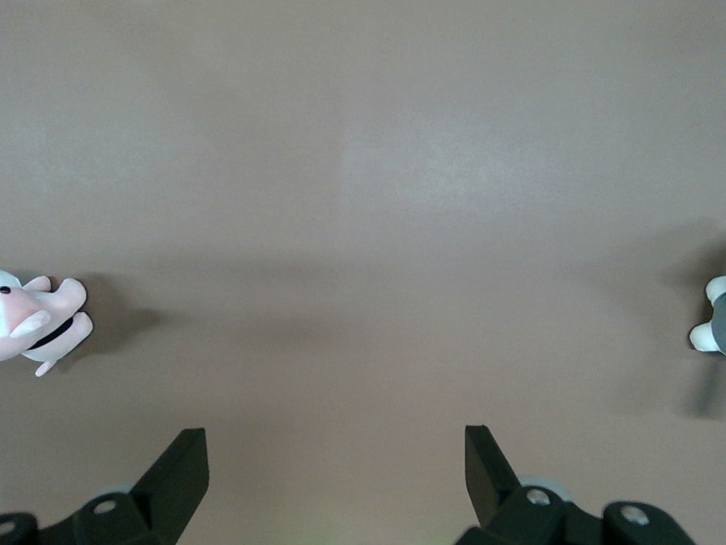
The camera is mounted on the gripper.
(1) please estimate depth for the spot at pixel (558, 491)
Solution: The spot at pixel (558, 491) sits about 26.9 inches away.
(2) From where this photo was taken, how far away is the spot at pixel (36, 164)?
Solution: I'd say 24.4 inches.
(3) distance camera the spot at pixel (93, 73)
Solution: Approximately 23.6 inches.
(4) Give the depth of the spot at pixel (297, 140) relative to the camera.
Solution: It's about 24.1 inches away.
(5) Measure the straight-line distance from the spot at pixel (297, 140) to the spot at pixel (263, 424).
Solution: I get 16.8 inches.
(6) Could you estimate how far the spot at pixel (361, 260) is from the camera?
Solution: Roughly 25.0 inches from the viewpoint.
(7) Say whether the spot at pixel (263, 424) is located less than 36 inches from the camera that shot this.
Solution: Yes.
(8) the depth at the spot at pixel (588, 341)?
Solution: Around 25.5 inches.
